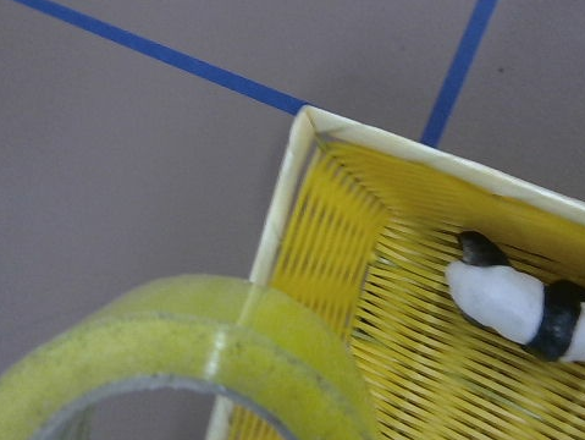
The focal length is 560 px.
Input: Depth estimate for the spot at column 431, row 280, please.
Output: 0.302 metres.
Input: Tell me if the spot at column 287, row 413 is beyond 0.09 metres from the camera.
Output: Yes.
Input: farther from camera: the spot at column 87, row 416 than the spot at column 558, row 405?
Output: No.
